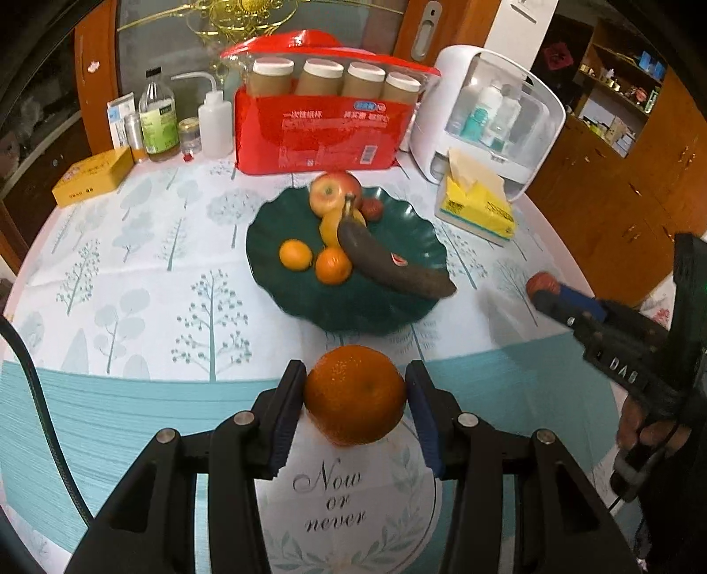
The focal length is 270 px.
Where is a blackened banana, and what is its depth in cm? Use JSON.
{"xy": [381, 266], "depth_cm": 26.3}
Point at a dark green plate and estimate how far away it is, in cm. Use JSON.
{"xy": [362, 305], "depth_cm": 28.6}
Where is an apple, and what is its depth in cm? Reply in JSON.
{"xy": [327, 190], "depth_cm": 31.4}
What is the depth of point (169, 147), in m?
0.375
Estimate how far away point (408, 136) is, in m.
0.524
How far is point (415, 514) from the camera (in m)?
0.183
